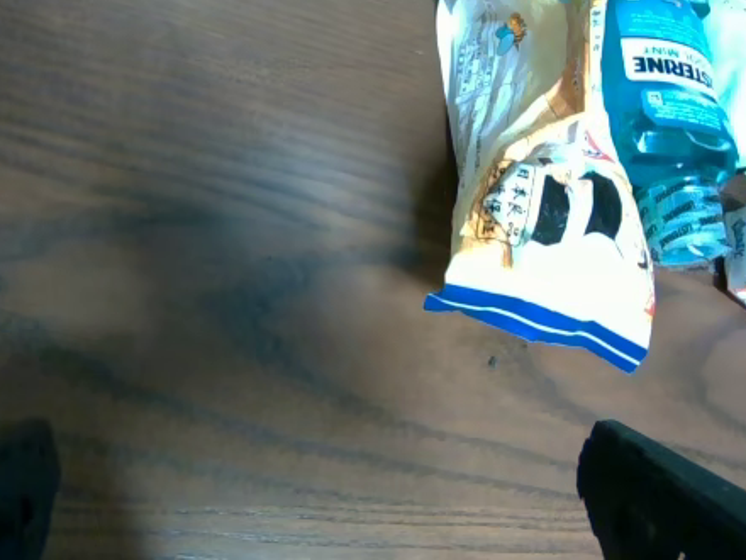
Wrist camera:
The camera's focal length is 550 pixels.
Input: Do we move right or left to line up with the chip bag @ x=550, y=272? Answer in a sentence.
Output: The side of the gripper that the chip bag @ x=550, y=272 is on is the right.
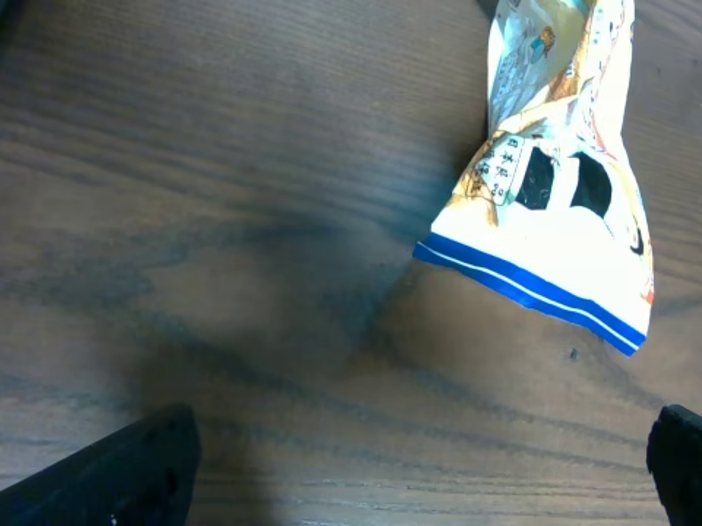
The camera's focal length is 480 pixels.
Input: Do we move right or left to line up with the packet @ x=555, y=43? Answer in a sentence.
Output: The side of the gripper that the packet @ x=555, y=43 is on is the right.
